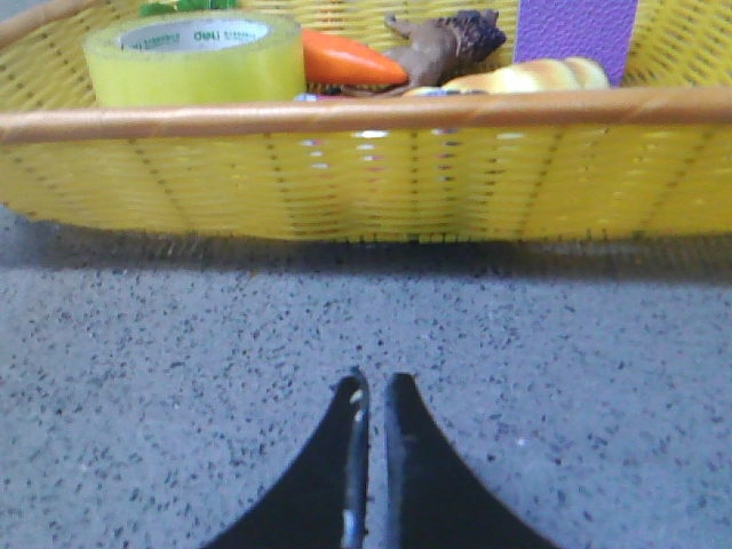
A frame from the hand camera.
Taking depth into account, the spot at pixel (x=463, y=268) and the spot at pixel (x=132, y=523) are 14.2 cm apart.
From the viewpoint of this photo, the spot at pixel (x=541, y=211) is 20.0 cm away.
In this image, the depth of the spot at pixel (x=98, y=197) is roughly 21.5 cm.
Depth comparison of the spot at pixel (x=132, y=523) and the spot at pixel (x=463, y=268): the farther is the spot at pixel (x=463, y=268).
The distance between the camera and the spot at pixel (x=30, y=351) comes out to 19.4 cm.
Relative to the camera, the spot at pixel (x=379, y=390) sits at a depth of 10.4 cm.
